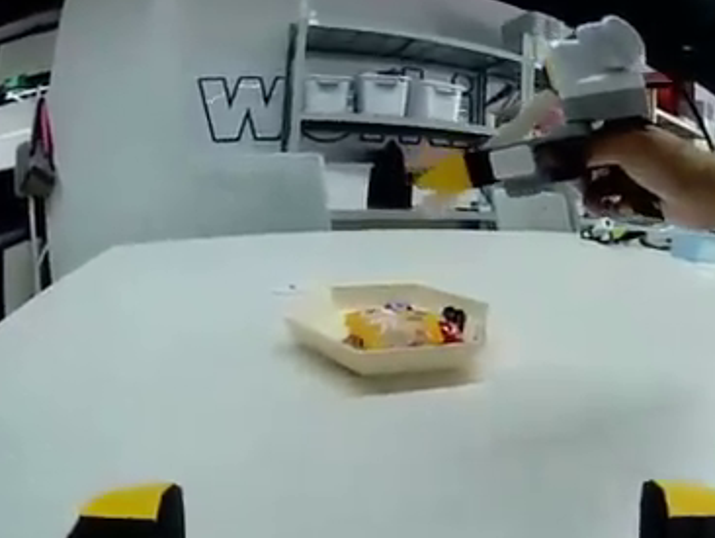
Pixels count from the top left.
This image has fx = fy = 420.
Tell me the distance from the camera to the white round table at (168, 366).
Answer: About 0.36 metres.
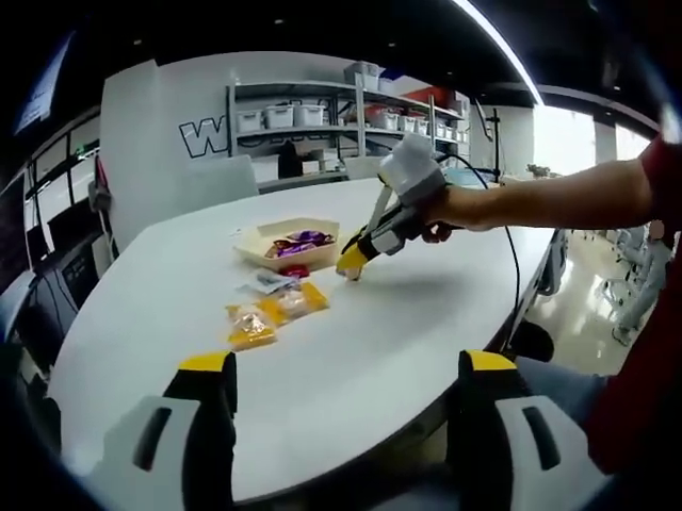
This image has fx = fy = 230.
Tell me the distance from the camera to the container at (285, 241).
Answer: About 0.41 metres.
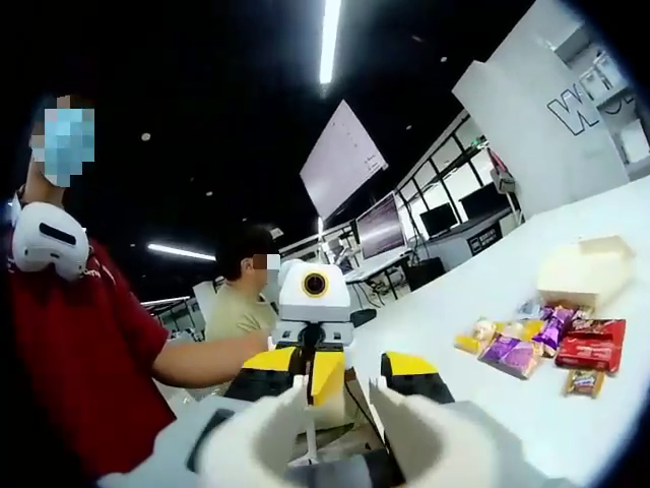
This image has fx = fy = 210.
Tell me the distance from the camera to the spot at pixel (472, 255).
Answer: About 1.94 metres.
